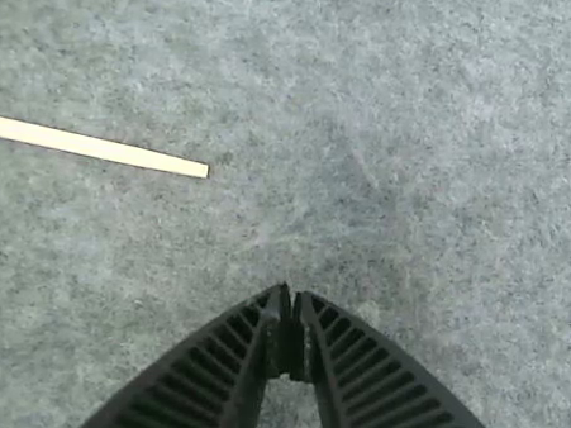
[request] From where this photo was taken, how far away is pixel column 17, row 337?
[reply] 15.8 cm.
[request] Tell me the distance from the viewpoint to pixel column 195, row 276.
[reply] 17.6 cm.
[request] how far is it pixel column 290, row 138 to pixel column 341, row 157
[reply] 1.9 cm.
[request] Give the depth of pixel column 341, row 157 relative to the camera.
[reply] 20.2 cm.
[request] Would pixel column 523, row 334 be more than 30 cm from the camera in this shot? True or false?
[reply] False.
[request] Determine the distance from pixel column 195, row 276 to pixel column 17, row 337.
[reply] 4.8 cm.
